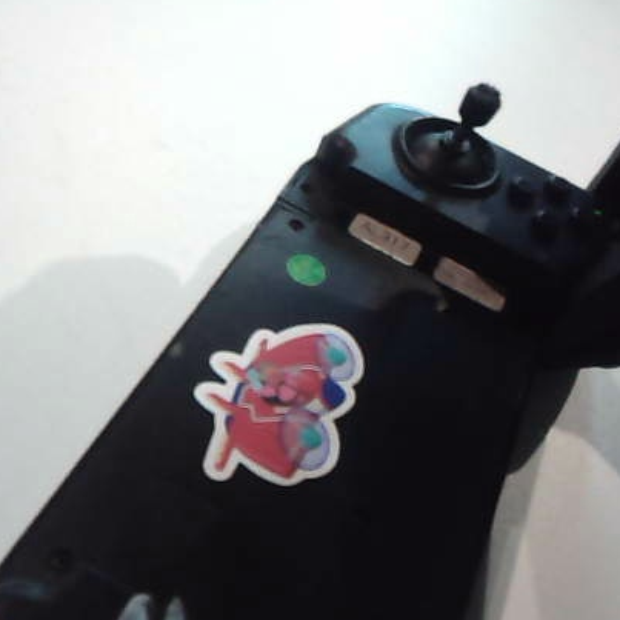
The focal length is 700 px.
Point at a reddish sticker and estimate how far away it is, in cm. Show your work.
Location: (283, 391)
Opposite edges: (202, 405), (351, 405)
Size in pixels = 351 − 202 = 149 px
Physical size ≈ 3.2 cm
Depth = focal length × physical size / size in pixels = 700 × 3.2 / 149 = 15.0 cm
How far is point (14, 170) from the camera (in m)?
0.204
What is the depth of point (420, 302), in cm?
17.1
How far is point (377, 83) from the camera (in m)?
0.275
